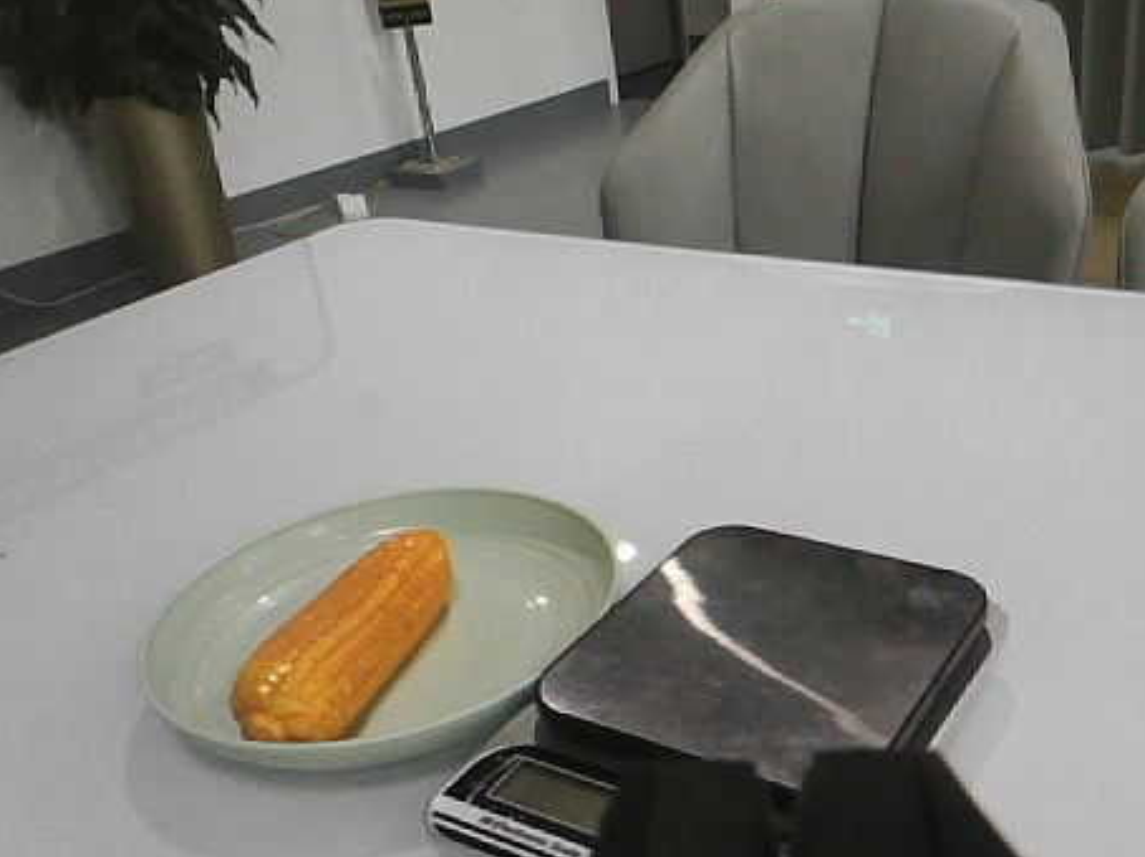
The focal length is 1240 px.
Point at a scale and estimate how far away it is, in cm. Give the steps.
Location: (770, 651)
Endpoints: (452, 856), (932, 568)
Size in the image = sqrt((932 - 452)**2 + (856 - 568)**2) = 560 px
Real size ~ 21.5 cm
Distance from the camera = focal length * real size / size in the image = 1240 * 21.5 / 560 = 47.6 cm
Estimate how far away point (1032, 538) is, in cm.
59.4
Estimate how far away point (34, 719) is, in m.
0.524
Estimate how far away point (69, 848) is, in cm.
45.4
